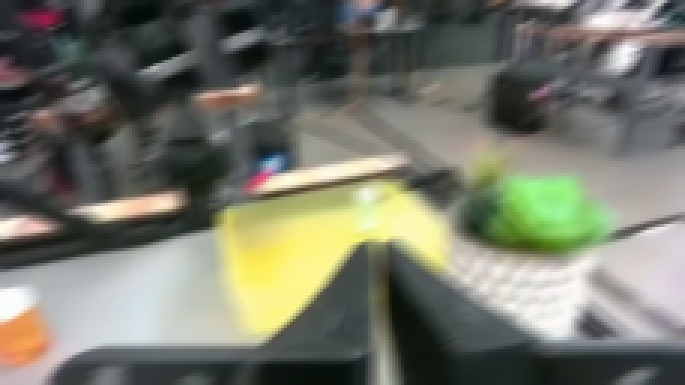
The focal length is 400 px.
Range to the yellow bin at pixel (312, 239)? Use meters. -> 0.59
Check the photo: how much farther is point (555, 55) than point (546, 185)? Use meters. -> 3.16
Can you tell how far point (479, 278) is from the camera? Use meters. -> 0.34
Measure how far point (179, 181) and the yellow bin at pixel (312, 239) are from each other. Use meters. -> 0.21
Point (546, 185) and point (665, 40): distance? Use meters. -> 3.03
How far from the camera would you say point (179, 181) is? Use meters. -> 0.58
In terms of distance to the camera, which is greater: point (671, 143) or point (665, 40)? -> point (671, 143)
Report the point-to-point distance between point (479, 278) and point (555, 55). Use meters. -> 3.84
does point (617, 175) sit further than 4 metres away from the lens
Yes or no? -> no
